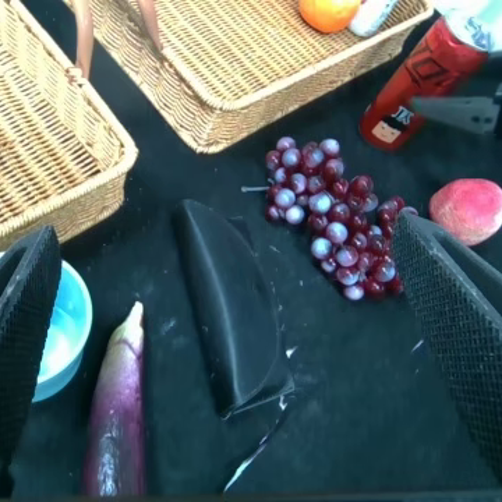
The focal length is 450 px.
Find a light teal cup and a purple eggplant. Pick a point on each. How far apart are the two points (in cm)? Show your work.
Light teal cup: pixel (73, 308), depth ≈ 27.7 cm
Purple eggplant: pixel (116, 453), depth ≈ 28.1 cm
Difference in the image plane ≈ 9.5 cm
Depth difference = 28.1 - 27.7 = 0.4 cm
Straight-line distance = √(difference in the image plane² + depth difference²) = √(9.5² + 0.4²) = 9.5 cm
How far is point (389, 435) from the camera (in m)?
0.374
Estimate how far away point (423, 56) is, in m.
0.434
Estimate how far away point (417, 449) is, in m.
0.375
